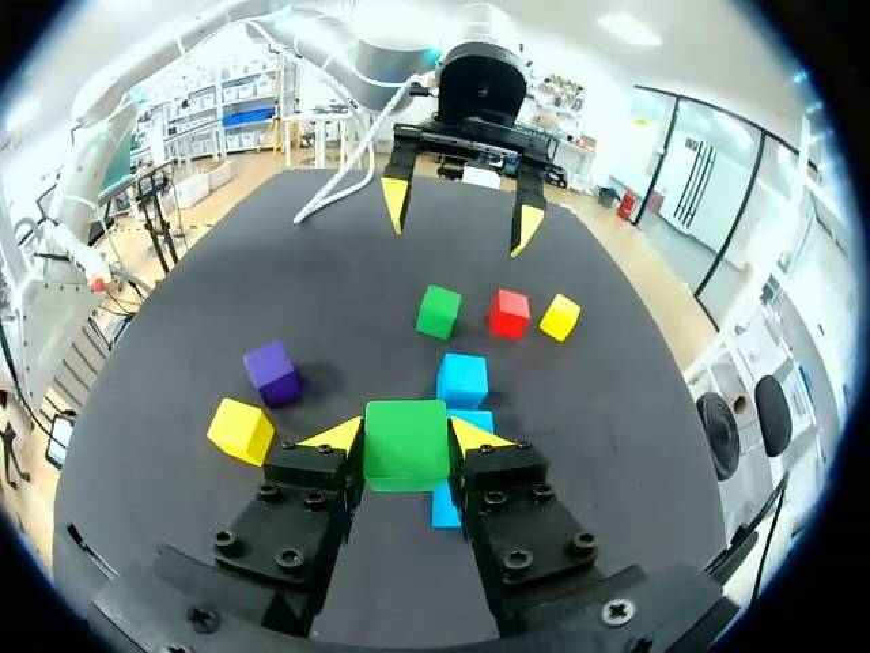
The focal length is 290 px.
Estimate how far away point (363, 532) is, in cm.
13.2
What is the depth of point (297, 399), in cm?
19.0
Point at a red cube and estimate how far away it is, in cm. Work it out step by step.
Location: (509, 313)
Edge pixels: (505, 336), (514, 293)
Apparent size = √((514 − 505)² + (336 − 293)²) = 44 px
True size ≈ 4.0 cm
Depth = focal length × true size / apparent size = 290 × 4.0 / 44 = 26.4 cm
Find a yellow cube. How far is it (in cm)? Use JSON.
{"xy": [239, 429], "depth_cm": 13.6}
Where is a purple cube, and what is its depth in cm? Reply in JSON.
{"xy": [273, 374], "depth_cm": 16.8}
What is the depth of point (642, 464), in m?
0.169
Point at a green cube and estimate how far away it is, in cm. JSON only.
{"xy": [405, 455], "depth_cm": 8.4}
